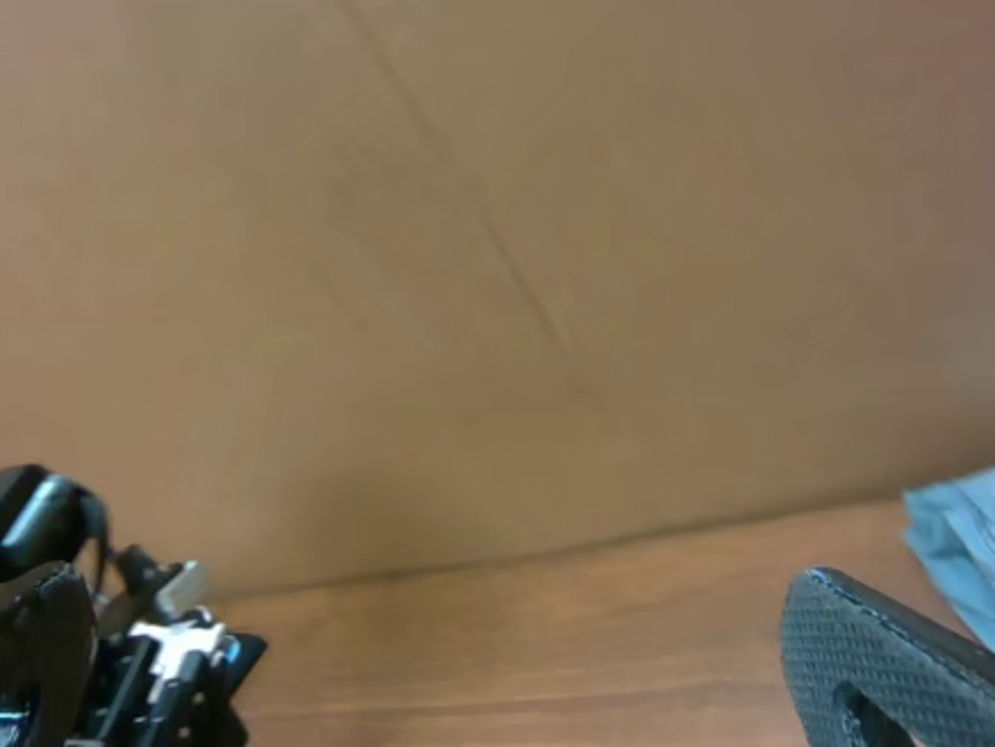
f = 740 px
At which pixel can you see a plain brown board, and how far away, in cm?
column 627, row 199, 49 cm
